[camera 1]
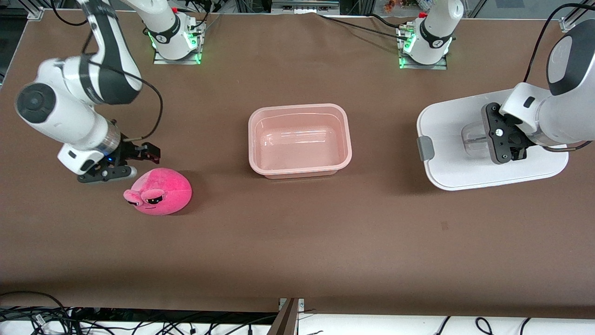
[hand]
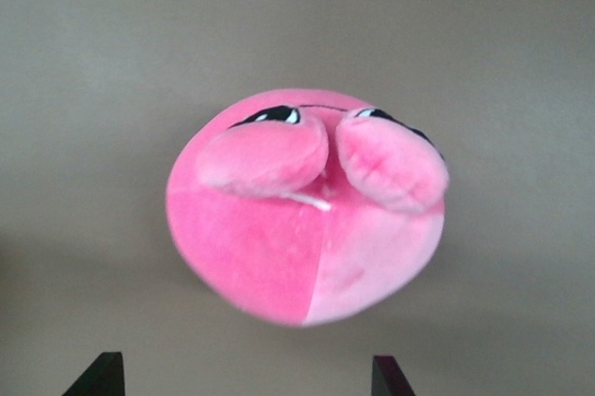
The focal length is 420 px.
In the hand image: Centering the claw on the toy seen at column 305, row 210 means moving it 1.0 in to the right and 2.1 in up.
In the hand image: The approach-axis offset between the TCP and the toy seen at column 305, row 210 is 2.6 in.
